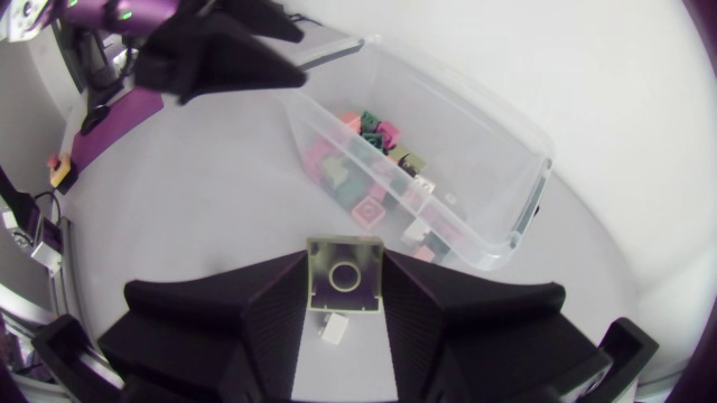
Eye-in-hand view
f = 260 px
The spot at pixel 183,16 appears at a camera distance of 4 inches.
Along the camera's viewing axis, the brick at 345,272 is 4 inches out.
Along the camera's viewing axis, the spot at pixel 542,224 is 14 inches out.
